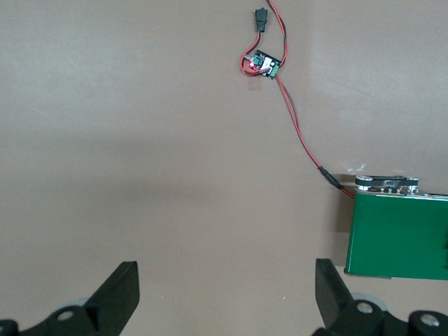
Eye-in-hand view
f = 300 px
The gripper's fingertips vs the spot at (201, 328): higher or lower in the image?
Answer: higher
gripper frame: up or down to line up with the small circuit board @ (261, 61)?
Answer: up
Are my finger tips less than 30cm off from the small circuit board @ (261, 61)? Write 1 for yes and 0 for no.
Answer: 0
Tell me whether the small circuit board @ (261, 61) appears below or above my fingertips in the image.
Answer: above
